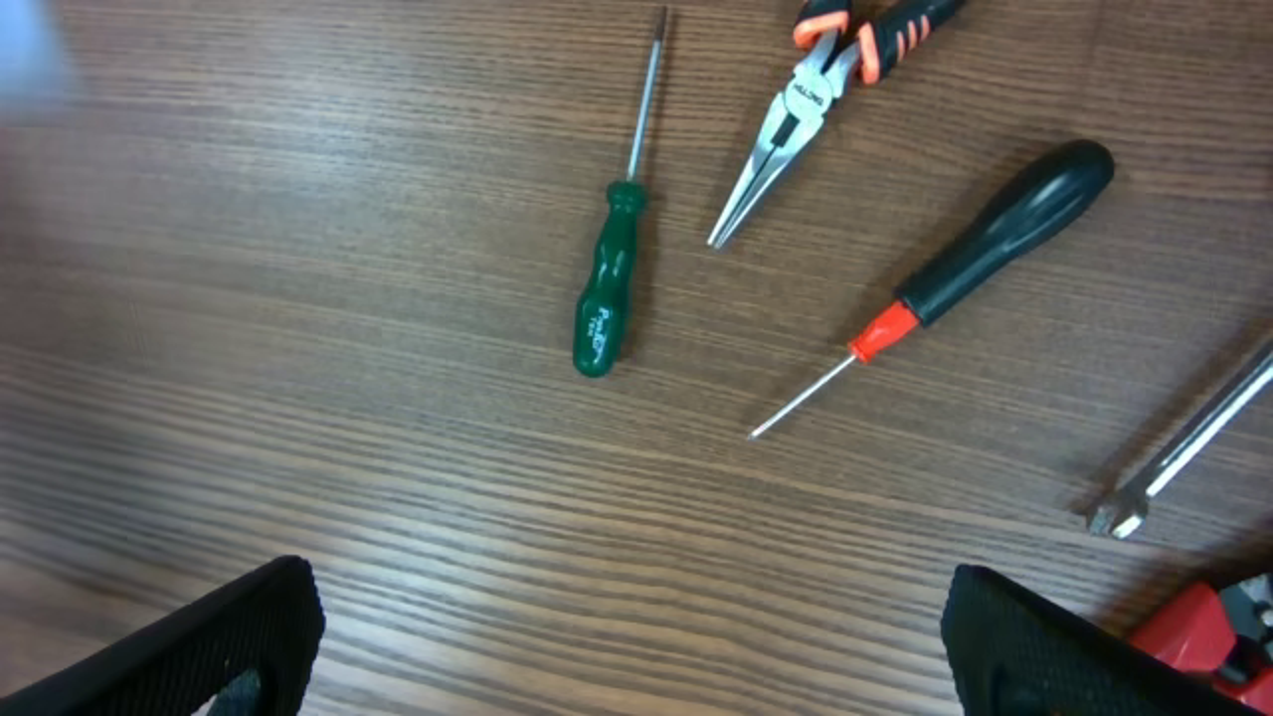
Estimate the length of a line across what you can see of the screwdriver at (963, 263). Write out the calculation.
True size ≈ 14.9 cm
Edges: (750, 434), (1105, 150)
Apparent size = √((1105 − 750)² + (434 − 150)²) = 455 px
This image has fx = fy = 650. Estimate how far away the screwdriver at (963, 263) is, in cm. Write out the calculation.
Depth = focal length × true size ÷ apparent size = 650 × 14.9 ÷ 455 = 21.3 cm
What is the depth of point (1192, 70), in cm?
21.0
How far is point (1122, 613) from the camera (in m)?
0.231
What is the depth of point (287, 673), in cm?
8.6
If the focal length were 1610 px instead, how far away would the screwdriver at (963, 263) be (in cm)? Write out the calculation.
Depth = focal length × true size ÷ apparent size = 1610 × 14.9 ÷ 455 = 52.7 cm
